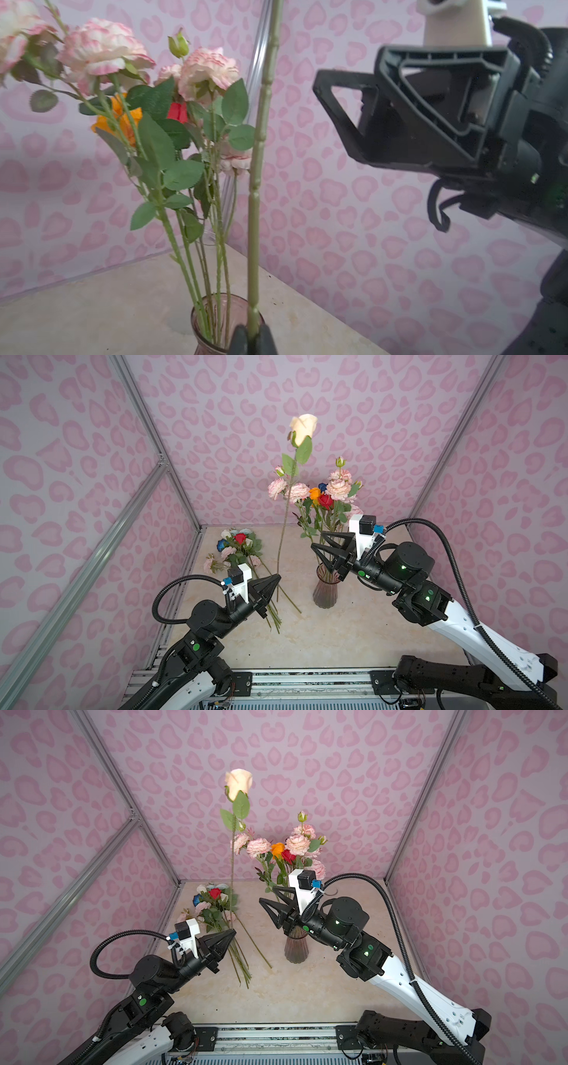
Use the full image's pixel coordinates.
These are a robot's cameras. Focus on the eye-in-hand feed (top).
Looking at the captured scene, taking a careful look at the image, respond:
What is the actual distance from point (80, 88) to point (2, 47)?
0.052m

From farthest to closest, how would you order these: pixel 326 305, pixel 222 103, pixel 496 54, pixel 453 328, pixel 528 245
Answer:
1. pixel 326 305
2. pixel 453 328
3. pixel 528 245
4. pixel 222 103
5. pixel 496 54

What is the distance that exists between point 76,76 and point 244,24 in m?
0.737

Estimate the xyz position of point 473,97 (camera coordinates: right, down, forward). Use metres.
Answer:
(0.109, -0.043, 0.171)

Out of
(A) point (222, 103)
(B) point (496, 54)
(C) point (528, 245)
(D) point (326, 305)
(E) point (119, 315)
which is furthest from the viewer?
(D) point (326, 305)

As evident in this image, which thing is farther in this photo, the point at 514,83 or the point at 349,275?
the point at 349,275

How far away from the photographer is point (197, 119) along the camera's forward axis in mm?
337

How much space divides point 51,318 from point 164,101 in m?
0.514

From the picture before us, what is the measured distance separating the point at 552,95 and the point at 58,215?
77.5cm

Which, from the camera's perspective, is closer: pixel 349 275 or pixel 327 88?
pixel 327 88

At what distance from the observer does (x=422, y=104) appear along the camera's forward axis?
15.7 cm

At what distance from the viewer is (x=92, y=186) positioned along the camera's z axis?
0.568 metres

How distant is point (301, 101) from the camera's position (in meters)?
0.867

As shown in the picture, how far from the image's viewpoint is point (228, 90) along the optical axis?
31.3cm

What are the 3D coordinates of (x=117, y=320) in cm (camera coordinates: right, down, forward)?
(-35.3, 28.1, 49.4)

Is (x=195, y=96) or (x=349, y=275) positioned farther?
(x=349, y=275)

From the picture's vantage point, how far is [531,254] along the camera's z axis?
24.97 inches

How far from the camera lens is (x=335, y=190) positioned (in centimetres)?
82.5

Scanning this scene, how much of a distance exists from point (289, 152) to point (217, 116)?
1.872 feet

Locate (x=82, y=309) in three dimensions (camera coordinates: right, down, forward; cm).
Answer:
(-42.8, 26.1, 48.7)

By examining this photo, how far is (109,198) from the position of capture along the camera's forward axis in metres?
0.609

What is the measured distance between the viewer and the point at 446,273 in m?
0.703

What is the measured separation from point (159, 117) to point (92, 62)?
0.066 metres
